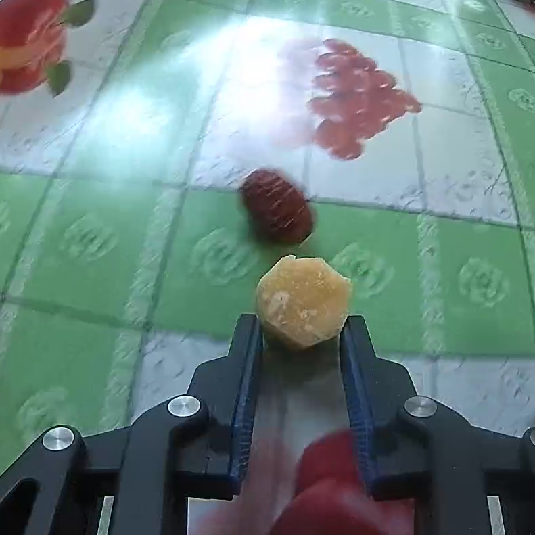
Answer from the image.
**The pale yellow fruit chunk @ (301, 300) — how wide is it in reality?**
0.027 meters

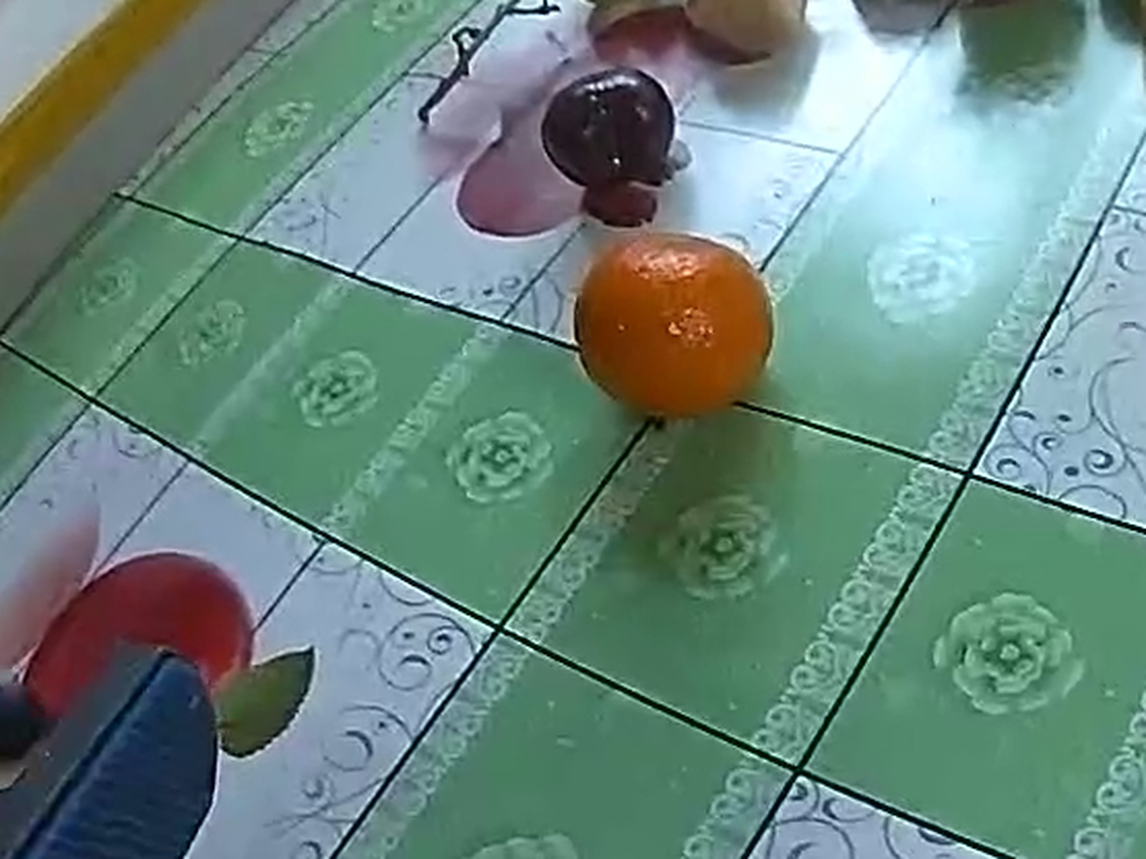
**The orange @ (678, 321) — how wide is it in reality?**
0.035 meters

